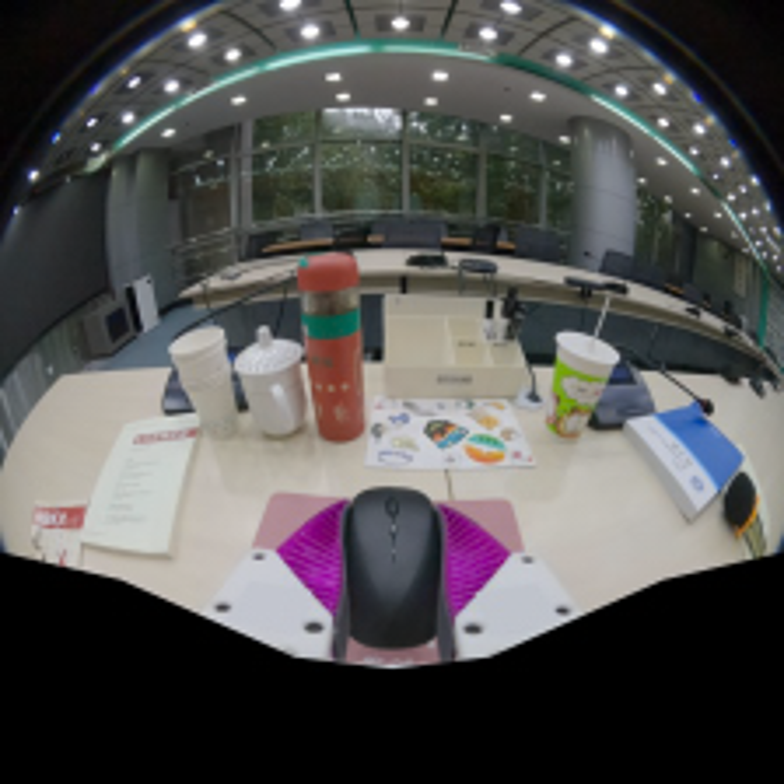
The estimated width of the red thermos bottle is 61 mm.
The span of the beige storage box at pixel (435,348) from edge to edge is 211 mm.
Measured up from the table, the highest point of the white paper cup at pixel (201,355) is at 142 mm.
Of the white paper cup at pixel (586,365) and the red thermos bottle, the red thermos bottle is taller.
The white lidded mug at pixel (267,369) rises 120 mm from the table.
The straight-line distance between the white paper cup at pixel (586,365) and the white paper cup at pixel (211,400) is 467 mm.
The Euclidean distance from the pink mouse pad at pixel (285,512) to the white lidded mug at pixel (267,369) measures 160 mm.
